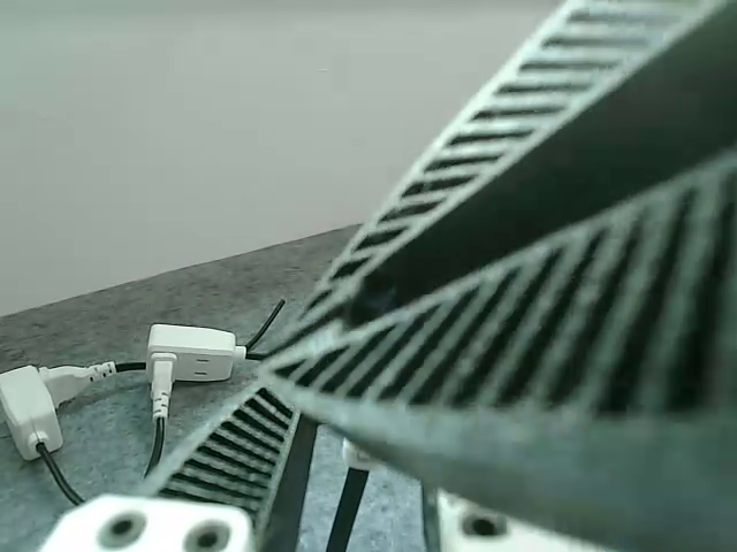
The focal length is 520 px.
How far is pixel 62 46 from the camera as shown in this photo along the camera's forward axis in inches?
13.11

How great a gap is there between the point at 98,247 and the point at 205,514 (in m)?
0.386

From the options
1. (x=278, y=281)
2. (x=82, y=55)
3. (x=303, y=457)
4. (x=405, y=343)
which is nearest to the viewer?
(x=405, y=343)

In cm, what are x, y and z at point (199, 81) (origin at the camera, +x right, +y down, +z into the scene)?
(-12.6, -14.6, 38.6)

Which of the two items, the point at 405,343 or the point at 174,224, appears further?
the point at 174,224

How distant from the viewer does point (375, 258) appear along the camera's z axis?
0.078 metres

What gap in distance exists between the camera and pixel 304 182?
0.471 meters

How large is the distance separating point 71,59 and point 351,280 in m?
0.352

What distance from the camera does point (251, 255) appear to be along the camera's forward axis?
0.488 metres

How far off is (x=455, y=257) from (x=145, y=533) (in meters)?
0.056

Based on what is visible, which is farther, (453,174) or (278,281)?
(278,281)

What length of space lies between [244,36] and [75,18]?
0.112 m

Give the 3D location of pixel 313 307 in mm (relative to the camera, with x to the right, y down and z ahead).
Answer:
(-9, 5, 84)

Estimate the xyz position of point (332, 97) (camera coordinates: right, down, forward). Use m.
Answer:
(-0.032, -0.157, 0.449)

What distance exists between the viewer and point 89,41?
33.9 centimetres

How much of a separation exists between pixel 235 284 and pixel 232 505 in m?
0.378

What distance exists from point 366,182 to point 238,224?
130 millimetres

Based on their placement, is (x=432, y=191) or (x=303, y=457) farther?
(x=303, y=457)

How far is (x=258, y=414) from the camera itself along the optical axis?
0.331 ft

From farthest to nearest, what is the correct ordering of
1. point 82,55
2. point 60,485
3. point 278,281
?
point 278,281, point 82,55, point 60,485

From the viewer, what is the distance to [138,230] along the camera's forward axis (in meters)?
0.414

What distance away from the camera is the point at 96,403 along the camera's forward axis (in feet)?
1.035

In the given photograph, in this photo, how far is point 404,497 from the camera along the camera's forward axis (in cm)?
25.5
